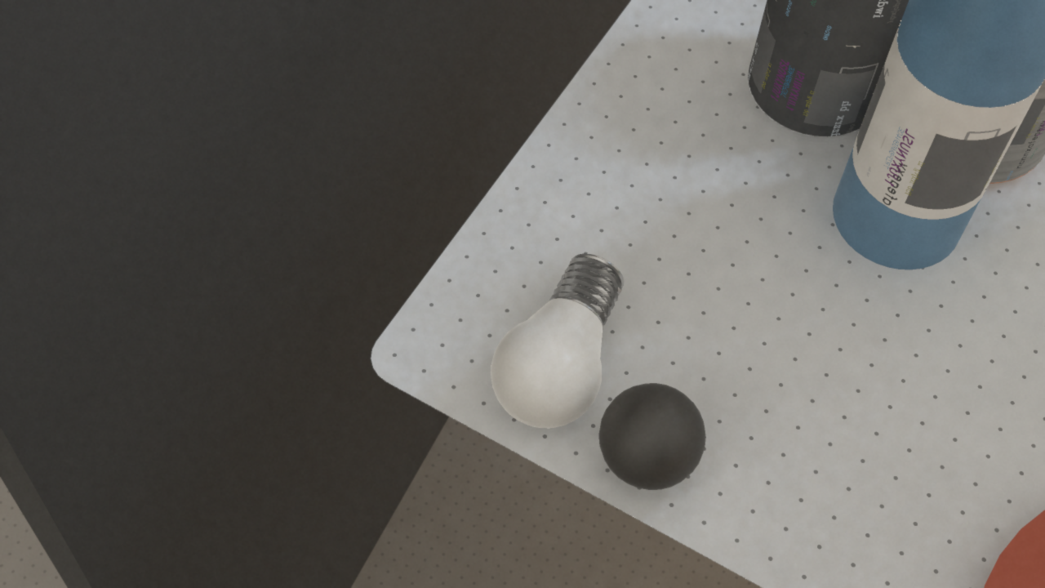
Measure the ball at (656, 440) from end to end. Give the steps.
Real size: about 4.2 cm
Opposite edges: (614, 398), (690, 474)
Size in the image = sqrt((690 - 614)^2 + (474 - 398)^2) = 107 px
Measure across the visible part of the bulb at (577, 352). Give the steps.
Real size: about 3.7 cm
Opposite edges: (533, 314), (601, 374)
Size in the image = sqrt((601 - 533)^2 + (374 - 314)^2) = 91 px
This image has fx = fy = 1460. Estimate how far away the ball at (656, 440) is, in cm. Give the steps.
Distance from the camera = focal length * real size / size in the image = 1460 * 4.2 / 107 = 57.3 cm
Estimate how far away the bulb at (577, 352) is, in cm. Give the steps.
Distance from the camera = focal length * real size / size in the image = 1460 * 3.7 / 91 = 59.4 cm
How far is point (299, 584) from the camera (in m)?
1.052
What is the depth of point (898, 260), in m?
0.657
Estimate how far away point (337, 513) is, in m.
1.073
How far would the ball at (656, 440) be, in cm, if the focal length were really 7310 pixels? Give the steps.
Distance from the camera = focal length * real size / size in the image = 7310 * 4.2 / 107 = 286.9 cm
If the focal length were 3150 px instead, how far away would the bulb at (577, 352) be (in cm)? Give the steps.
Distance from the camera = focal length * real size / size in the image = 3150 * 3.7 / 91 = 128.1 cm
